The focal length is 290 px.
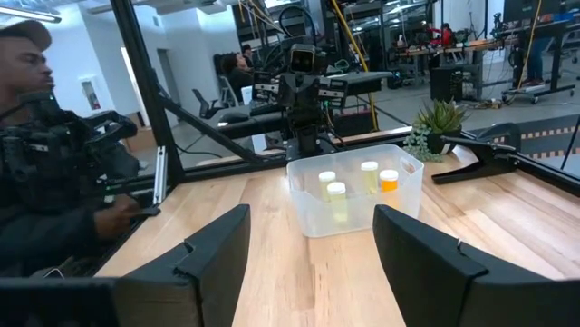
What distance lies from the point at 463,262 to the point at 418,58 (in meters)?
5.229

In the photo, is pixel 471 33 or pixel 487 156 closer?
pixel 487 156

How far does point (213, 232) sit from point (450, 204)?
1.529 ft

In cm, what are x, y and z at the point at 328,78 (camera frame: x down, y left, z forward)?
(-16.9, -7.7, 57.3)

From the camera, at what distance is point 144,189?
790 millimetres

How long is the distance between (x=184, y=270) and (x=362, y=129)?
1940mm

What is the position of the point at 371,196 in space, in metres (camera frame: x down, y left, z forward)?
(0.044, -0.116, 0.413)

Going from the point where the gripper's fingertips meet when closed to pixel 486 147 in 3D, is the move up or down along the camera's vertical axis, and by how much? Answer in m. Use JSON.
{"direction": "up", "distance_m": 0.049}

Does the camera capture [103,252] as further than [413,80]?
No

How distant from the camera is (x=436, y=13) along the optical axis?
4310mm

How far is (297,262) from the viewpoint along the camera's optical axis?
0.391m

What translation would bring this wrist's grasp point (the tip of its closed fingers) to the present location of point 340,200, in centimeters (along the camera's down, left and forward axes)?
(3.1, -6.2, 30.4)

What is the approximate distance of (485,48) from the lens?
12.004 ft

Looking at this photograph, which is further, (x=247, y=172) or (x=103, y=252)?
(x=247, y=172)

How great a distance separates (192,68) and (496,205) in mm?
5096

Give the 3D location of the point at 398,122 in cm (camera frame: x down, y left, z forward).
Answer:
(-50.0, -127.3, 340.8)

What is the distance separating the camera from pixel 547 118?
2856mm

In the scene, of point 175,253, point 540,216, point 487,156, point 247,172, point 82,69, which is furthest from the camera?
point 82,69

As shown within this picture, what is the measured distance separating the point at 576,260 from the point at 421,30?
4.984 m

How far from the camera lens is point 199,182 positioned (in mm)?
762

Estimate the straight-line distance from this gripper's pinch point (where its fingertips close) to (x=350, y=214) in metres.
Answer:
0.327

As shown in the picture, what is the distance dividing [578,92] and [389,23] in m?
2.520

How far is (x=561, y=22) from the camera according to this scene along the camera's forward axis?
10.545 feet

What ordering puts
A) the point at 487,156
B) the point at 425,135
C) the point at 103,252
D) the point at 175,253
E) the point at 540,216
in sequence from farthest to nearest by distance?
the point at 425,135 → the point at 103,252 → the point at 487,156 → the point at 540,216 → the point at 175,253

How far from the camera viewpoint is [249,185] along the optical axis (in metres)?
0.681

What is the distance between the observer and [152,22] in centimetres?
462.1

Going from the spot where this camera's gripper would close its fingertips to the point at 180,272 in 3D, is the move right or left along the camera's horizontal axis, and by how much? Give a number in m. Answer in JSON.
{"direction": "left", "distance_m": 0.033}
